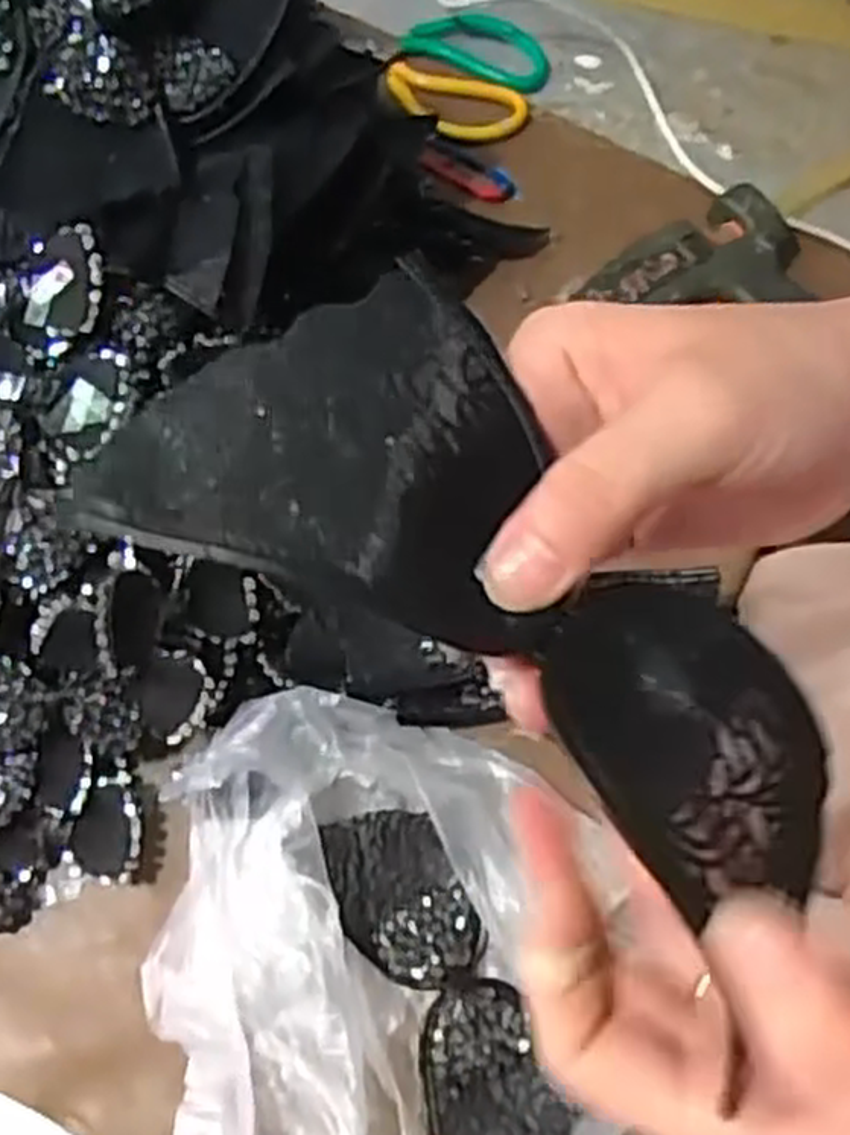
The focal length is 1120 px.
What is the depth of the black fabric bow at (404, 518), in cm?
24.7
